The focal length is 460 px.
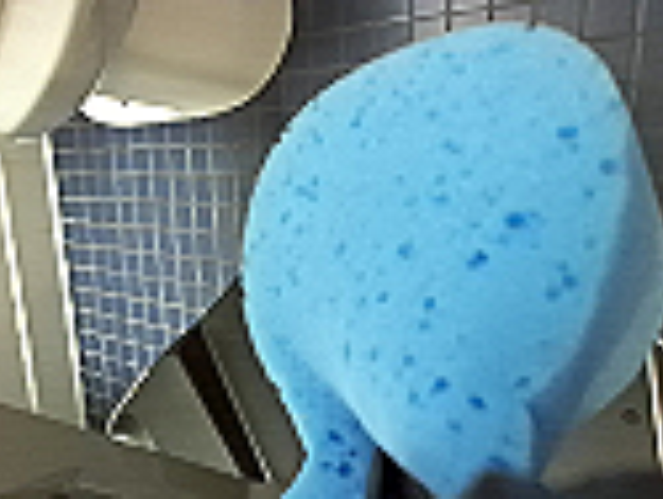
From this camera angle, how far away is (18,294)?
105.7 cm

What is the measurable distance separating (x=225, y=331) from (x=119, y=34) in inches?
13.98

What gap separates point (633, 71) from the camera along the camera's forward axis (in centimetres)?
50.2

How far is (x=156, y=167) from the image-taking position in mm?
910

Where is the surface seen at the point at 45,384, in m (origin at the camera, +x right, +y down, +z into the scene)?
(-0.679, 0.322, 1.117)

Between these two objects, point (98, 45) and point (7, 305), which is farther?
point (7, 305)

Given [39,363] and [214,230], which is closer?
[214,230]

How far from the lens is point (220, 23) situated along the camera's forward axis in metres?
0.62

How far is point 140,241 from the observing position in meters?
0.97

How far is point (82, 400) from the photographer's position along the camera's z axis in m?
1.20

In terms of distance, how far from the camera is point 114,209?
0.99 metres

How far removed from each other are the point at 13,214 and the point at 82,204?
14.6 cm

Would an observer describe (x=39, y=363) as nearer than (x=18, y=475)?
No

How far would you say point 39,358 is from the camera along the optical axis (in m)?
1.10

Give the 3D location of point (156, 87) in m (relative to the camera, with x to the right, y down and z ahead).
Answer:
(-0.241, -0.224, 0.650)

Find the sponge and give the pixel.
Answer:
(458, 241)

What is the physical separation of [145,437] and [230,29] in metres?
0.55

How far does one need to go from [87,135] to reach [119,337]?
0.45 metres
